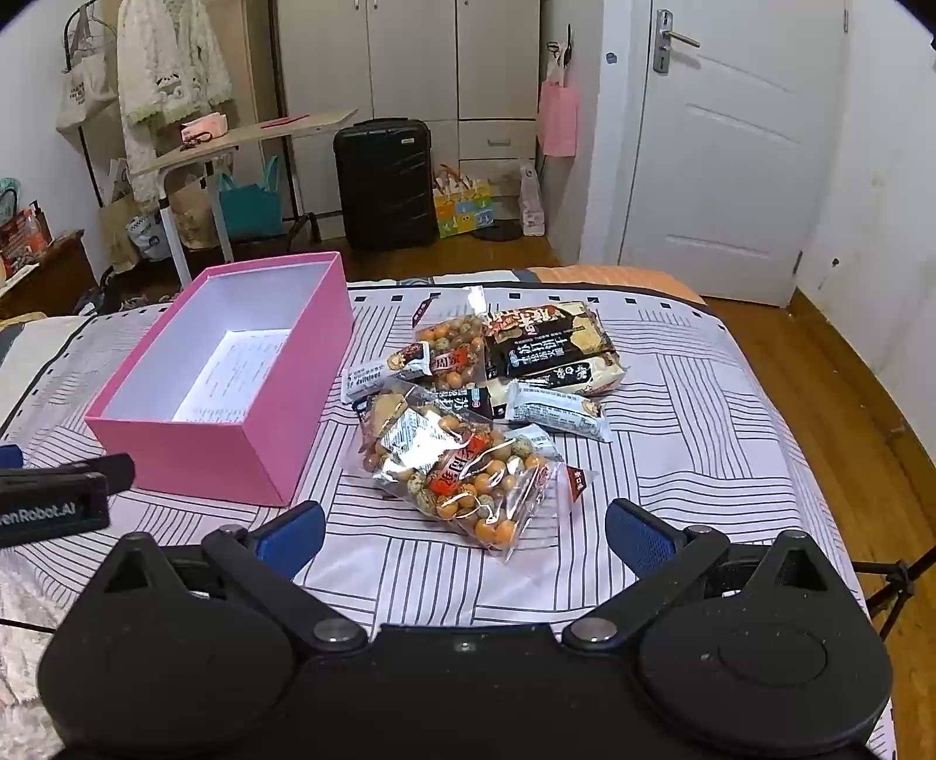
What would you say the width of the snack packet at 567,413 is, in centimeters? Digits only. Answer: 3.4
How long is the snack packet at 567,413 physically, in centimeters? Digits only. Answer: 9.8
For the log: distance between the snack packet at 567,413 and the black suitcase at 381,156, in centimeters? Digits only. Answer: 140.8
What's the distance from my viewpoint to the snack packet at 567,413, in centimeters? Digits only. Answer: 38.9
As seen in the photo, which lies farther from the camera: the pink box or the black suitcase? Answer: black suitcase
